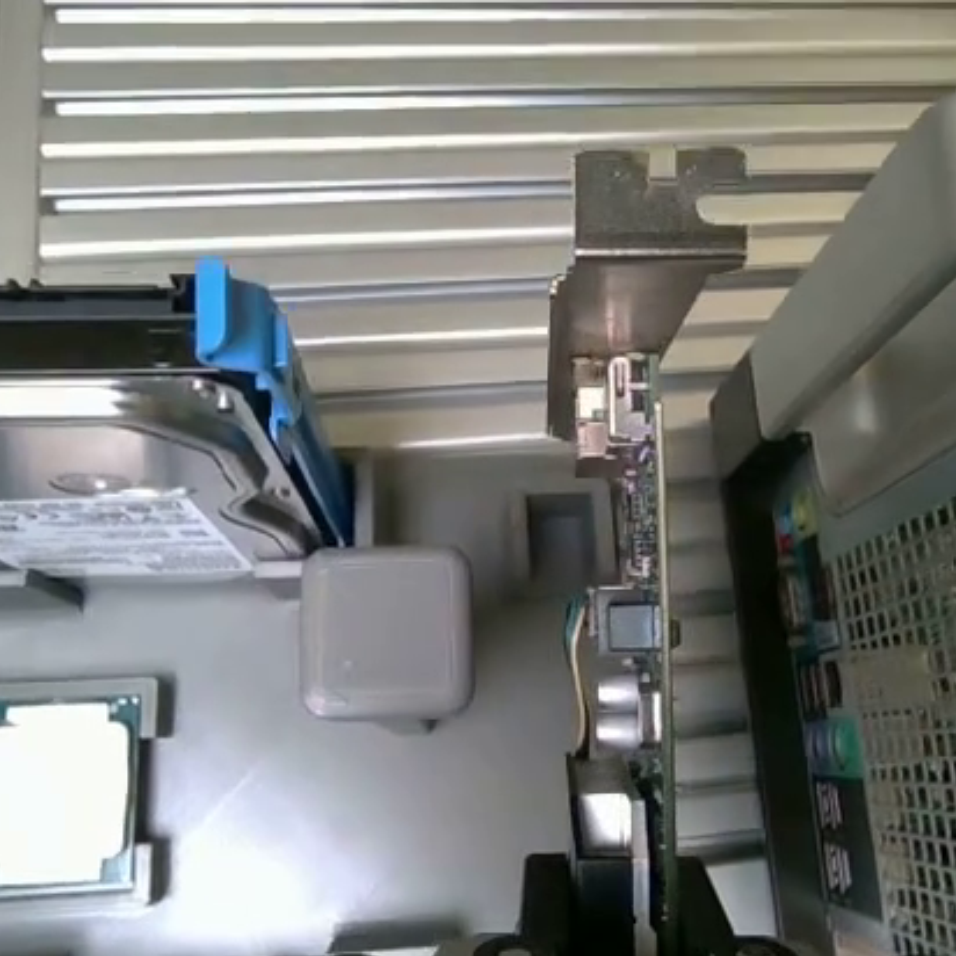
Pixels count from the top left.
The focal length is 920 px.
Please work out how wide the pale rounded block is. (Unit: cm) Best guess: 2.8 centimetres.
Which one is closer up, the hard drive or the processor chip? The hard drive, it seems.
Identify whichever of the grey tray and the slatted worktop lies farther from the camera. My answer is the slatted worktop.
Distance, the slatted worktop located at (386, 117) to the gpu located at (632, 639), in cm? My estimate is 27.5 centimetres.
